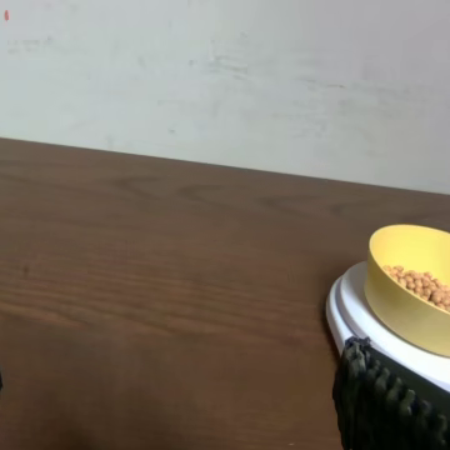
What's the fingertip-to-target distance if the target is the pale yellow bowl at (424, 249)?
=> about 339 millimetres
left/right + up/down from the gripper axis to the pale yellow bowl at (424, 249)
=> right: 221 millimetres, then down: 100 millimetres
